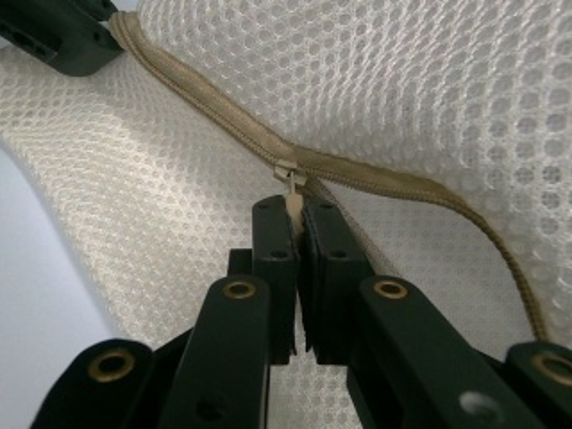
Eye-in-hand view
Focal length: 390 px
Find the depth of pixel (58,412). 4.8 cm
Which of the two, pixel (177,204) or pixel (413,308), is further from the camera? pixel (177,204)
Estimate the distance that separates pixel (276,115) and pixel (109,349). 7.0 cm
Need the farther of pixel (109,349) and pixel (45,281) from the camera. pixel (45,281)
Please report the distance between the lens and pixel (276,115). 10.4 cm
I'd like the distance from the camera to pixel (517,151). 7.6 cm
